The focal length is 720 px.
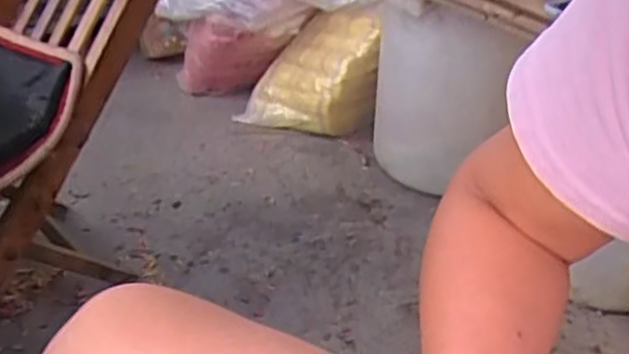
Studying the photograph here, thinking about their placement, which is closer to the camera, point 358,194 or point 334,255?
point 334,255

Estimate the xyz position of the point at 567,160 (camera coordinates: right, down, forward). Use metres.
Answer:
(0.104, -0.007, 0.293)

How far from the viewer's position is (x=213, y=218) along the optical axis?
134.0 cm

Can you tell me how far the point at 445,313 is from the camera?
339mm

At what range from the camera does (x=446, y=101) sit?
1.283 m

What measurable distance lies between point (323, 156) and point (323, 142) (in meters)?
0.040

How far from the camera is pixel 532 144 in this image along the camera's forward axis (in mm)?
310

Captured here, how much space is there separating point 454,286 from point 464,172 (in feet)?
0.237

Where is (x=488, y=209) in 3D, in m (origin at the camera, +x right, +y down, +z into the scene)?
(0.090, 0.017, 0.371)

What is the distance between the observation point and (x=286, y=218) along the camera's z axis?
1.363 meters

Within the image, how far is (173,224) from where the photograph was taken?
1330 mm

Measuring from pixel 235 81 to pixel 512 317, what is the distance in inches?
52.66

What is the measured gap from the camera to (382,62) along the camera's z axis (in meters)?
1.403

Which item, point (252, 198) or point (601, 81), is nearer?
point (601, 81)

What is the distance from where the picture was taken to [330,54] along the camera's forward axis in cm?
146.1

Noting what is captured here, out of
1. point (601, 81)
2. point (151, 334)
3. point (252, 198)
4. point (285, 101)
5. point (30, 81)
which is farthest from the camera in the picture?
point (285, 101)

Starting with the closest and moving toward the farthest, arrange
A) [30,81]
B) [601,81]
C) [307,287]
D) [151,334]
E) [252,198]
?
[601,81]
[151,334]
[30,81]
[307,287]
[252,198]

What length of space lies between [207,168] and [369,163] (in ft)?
1.104

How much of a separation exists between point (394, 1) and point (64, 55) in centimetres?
52.3

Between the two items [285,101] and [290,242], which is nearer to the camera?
[290,242]

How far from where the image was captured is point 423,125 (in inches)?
51.99

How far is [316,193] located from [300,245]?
15.4 cm

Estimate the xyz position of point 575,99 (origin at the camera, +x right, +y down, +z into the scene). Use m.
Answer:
(0.103, -0.030, 0.282)
